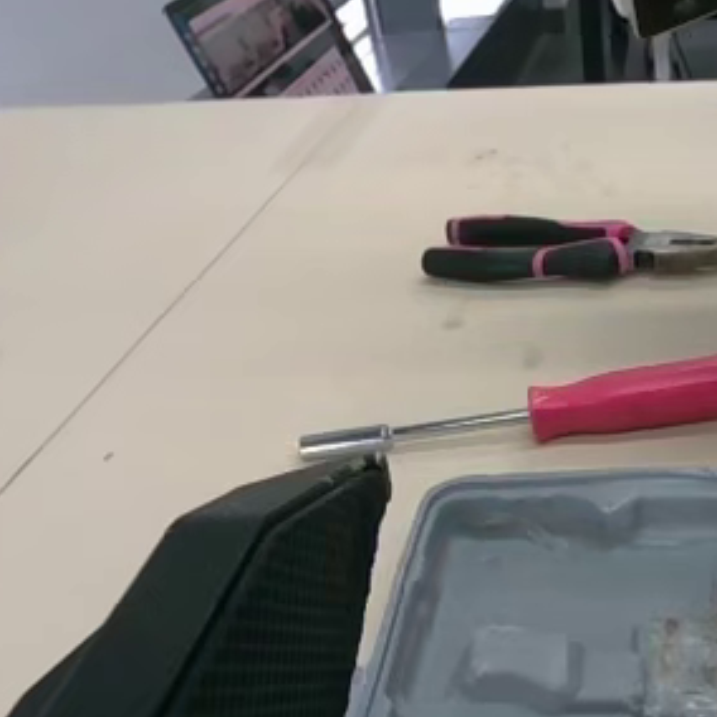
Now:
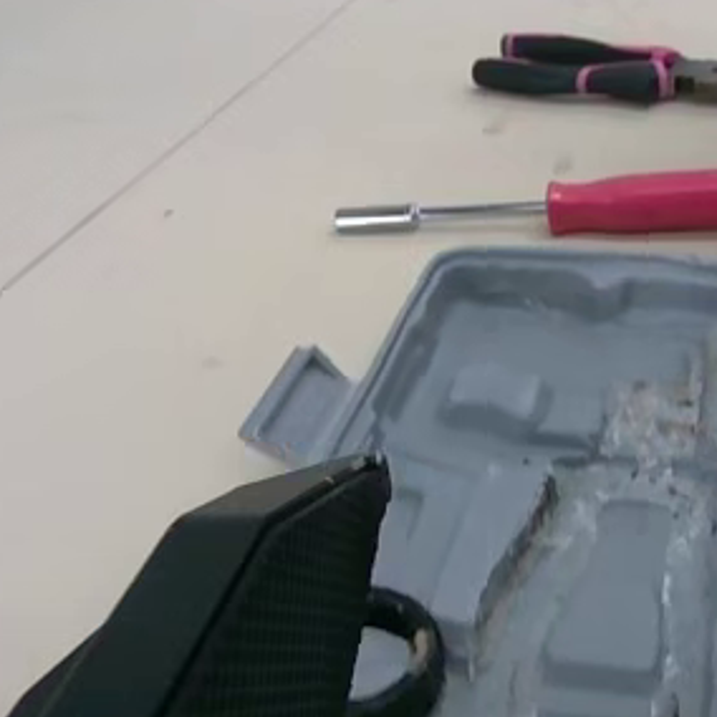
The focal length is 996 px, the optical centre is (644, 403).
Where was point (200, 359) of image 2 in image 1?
hidden
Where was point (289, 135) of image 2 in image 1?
[233, 349]
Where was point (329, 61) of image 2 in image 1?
[265, 260]
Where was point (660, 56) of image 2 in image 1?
[615, 231]
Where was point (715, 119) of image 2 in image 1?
[678, 292]
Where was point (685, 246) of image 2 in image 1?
[680, 442]
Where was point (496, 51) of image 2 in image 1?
[442, 238]
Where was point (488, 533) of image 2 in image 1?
out of view
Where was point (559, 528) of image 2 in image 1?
out of view
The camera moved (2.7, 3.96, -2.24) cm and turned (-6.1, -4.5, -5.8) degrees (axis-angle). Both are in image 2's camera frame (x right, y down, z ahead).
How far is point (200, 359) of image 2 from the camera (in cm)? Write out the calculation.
In image 1: hidden, so can't triangulate
Depth by eye ≈ 34.2 cm
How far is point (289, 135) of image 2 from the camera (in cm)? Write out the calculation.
In image 1: (233, 349)
Lens distortion: small
Corrected for the turn = (233, 349) rotated by (6.1, 4.5, 5.8) degrees = (330, 208)
Parallax in y = 208 − 135 = 73 px
Pixels from centre = 208 − 403 = -195 px
Depth = (focal length × move down − pixels from centre × move ahead) / parallax = (996 × 3.96 − (-195) × (-2.24)) / 73 = (3944.16 − 436.8) / 73 = 3507.36 / 73 = 48.0 cm
